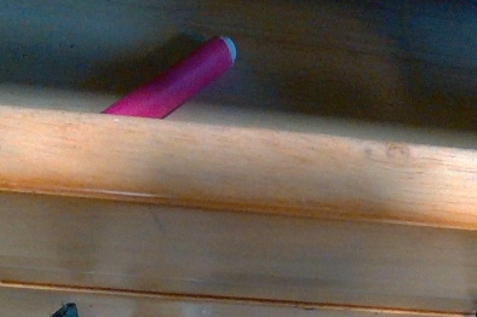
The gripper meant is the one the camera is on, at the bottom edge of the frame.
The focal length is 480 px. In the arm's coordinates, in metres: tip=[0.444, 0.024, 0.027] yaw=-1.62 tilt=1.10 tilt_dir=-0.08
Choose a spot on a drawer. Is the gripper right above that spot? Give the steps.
Drawer: pixel (231, 171)
Where the gripper would land: (270, 316)
Gap right in the picture ≈ -0.011 m
Gap up in the picture ≈ 0.003 m
Picture right, in the arm's axes = (cos(yaw), sin(yaw)) = (cos(-1.62), sin(-1.62)) = (-0.049, -0.999)
Picture up, in the arm's axes = (-sin(yaw), cos(yaw)) = (0.999, -0.049)
Move = gap right * picture right + gap up * picture up = -0.011 * (-0.049, -0.999) + 0.003 * (0.999, -0.049) = (0.004, 0.011) m
Target = tip + move = (0.444, 0.024) + (0.004, 0.011) = (0.448, 0.035) m
Distance to move = sqrt(0.004^2 + 0.011^2) = 0.012 m
Lined up (within 0.02 m)? 0.012 < 0.02, so yes
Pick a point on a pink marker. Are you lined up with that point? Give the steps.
Pink marker: pixel (173, 80)
Where the gripper would land: (270, 316)
Gap right in the picture ≈ -0.029 m
Gap up in the picture ≈ 0.108 m
Picture right, in the arm's axes = (cos(yaw), sin(yaw)) = (cos(-1.62), sin(-1.62)) = (-0.049, -0.999)
Picture up, in the arm's axes = (-sin(yaw), cos(yaw)) = (0.999, -0.049)
Move = gap right * picture right + gap up * picture up = -0.029 * (-0.049, -0.999) + 0.108 * (0.999, -0.049) = (0.109, 0.024) m
Target = tip + move = (0.444, 0.024) + (0.109, 0.024) = (0.553, 0.048) m
Distance to move = sqrt(0.109^2 + 0.024^2) = 0.112 m
Lined up (within 0.02 m)? 0.112 >= 0.02, so no
